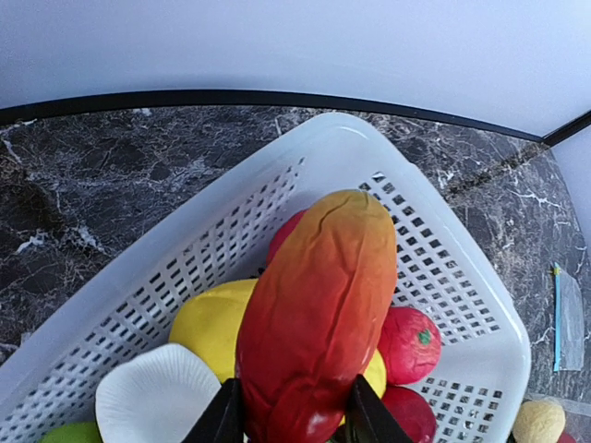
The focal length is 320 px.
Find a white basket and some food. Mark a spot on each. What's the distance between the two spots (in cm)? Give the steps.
White basket: pixel (212, 242), depth: about 16.2 cm
Food: pixel (308, 336), depth: about 8.2 cm
Difference across the image: about 4.9 cm
Depth difference = 16.2 - 8.2 = 8.0 cm
Total distance = sqrt(difference across the image^2 + depth difference^2) = sqrt(4.9^2 + 8.0^2) = 9.4 cm
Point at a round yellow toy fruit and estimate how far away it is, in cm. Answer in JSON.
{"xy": [206, 325], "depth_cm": 16.4}
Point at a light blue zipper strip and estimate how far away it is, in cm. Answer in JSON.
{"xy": [557, 268], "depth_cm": 44.8}
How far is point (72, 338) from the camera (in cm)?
10.2
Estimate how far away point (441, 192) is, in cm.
36.5
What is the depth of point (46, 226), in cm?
19.4
